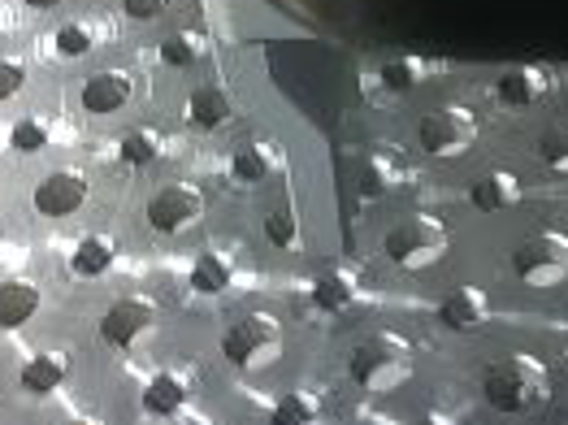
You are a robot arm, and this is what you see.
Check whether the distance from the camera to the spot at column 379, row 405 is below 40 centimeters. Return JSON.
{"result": true}

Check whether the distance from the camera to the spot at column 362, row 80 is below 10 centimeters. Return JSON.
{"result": false}

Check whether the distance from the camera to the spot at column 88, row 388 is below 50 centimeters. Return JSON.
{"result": true}

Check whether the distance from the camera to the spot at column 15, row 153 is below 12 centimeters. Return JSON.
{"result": false}

